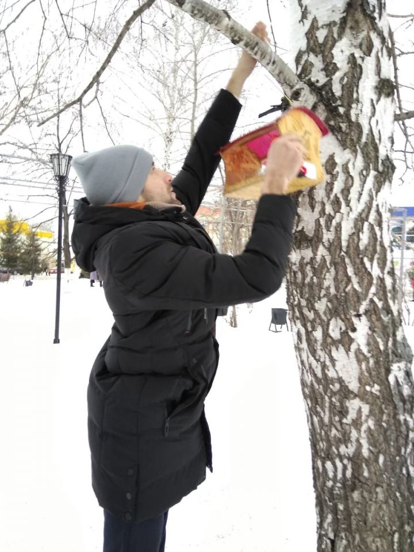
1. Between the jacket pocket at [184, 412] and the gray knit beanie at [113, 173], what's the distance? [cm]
I get 78.4 cm.
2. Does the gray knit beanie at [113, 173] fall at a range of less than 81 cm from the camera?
no
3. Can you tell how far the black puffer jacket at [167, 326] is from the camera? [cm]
The camera is 160.2 cm from the black puffer jacket at [167, 326].
